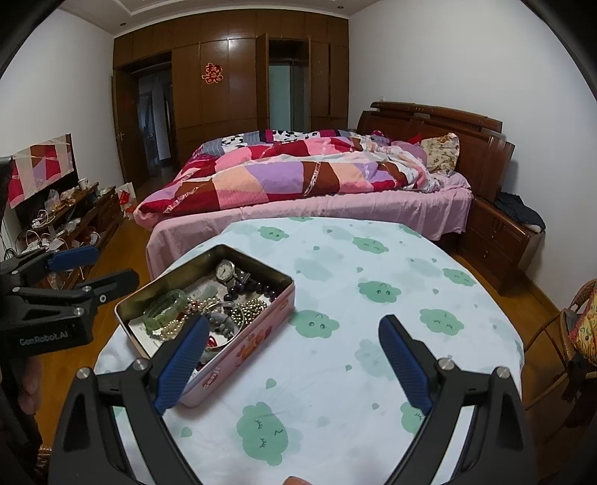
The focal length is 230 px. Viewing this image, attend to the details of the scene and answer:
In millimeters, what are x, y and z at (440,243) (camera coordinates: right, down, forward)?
(1027, -81, 1340)

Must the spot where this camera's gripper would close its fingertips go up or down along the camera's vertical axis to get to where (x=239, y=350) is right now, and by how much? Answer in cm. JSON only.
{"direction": "down", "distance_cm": 6.4}

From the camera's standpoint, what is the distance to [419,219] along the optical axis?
1130 millimetres

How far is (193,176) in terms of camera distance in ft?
3.742

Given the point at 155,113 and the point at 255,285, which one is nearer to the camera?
the point at 255,285

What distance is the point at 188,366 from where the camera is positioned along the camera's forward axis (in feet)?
0.283

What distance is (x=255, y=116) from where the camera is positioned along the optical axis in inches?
112.47

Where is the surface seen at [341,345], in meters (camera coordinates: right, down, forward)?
(0.061, 0.109, 0.256)

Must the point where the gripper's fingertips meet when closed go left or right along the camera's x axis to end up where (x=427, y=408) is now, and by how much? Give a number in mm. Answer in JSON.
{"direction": "right", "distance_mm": 47}

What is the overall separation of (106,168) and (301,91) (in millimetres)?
3067

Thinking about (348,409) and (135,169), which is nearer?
(348,409)

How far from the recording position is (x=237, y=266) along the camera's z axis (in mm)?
352

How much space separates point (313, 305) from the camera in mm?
313

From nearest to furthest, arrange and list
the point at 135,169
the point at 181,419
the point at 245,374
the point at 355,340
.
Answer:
the point at 181,419
the point at 245,374
the point at 355,340
the point at 135,169

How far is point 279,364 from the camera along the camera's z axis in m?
0.237

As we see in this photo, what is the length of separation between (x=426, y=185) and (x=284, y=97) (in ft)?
11.096

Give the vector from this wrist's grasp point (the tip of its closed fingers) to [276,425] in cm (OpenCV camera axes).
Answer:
(-1.6, 12.9, 4.7)

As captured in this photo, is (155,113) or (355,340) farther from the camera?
(155,113)

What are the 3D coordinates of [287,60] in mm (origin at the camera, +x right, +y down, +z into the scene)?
(-64, -3241, 2785)

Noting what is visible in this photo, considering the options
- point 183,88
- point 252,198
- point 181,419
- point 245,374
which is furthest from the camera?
point 183,88

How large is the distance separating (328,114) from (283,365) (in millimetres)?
3663

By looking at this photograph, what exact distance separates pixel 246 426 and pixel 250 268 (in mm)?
219

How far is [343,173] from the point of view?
107.4 cm

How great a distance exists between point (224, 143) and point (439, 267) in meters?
1.955

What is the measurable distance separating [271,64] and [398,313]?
427.3cm

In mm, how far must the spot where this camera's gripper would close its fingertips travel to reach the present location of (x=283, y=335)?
156

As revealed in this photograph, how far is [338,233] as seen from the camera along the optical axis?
17.85 inches
